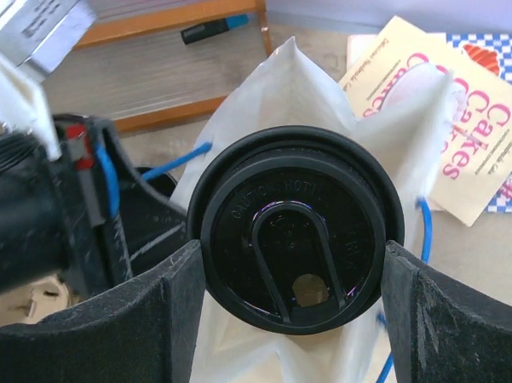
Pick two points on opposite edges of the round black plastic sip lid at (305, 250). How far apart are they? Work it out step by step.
Physical size ≈ 8.0 cm
Endpoints: (262, 130), (333, 328)
Size in the image = √((333 − 262)² + (328 − 130)²) = 210 px
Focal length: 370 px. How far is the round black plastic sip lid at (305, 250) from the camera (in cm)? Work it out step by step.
Depth = focal length × physical size ÷ size in the image = 370 × 8.0 ÷ 210 = 14.1 cm
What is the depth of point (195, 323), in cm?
13.0
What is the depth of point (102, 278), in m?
0.18
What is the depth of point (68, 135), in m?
0.16
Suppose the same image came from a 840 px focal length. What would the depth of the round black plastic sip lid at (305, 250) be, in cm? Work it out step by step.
Depth = focal length × physical size ÷ size in the image = 840 × 8.0 ÷ 210 = 32.0 cm
